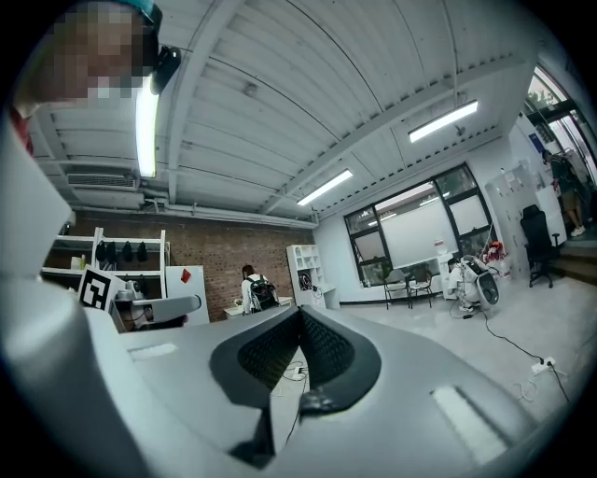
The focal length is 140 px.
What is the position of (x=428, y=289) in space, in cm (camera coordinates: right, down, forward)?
(255.3, 103.9, 214.9)

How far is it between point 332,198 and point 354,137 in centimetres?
192.2

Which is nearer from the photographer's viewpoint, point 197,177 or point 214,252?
point 197,177

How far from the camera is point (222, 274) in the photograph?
2410 mm

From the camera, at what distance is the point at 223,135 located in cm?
132.3

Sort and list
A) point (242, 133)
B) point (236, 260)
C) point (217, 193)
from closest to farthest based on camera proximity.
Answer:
point (242, 133)
point (217, 193)
point (236, 260)

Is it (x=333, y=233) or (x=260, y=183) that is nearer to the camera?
(x=260, y=183)

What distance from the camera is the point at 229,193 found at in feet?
8.122

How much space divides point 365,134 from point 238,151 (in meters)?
1.655

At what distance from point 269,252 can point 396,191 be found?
336.0 centimetres

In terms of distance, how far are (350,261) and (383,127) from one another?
10.210 ft

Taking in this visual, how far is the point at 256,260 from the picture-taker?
2958 mm

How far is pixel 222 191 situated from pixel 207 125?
1361 millimetres

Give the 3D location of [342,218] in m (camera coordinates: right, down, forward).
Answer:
(1.186, -0.535, 3.868)

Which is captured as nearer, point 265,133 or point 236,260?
point 265,133

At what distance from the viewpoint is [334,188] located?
2.992 metres

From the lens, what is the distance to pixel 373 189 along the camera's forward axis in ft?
10.103

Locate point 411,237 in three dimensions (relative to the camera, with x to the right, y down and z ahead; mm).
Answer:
(2545, -7, 2749)

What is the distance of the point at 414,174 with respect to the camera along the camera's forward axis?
7.843 feet

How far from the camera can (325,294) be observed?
3629mm

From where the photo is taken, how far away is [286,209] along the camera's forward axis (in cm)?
362.9

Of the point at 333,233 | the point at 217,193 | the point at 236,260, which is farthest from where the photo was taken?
the point at 333,233

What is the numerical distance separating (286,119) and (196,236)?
2.406 metres
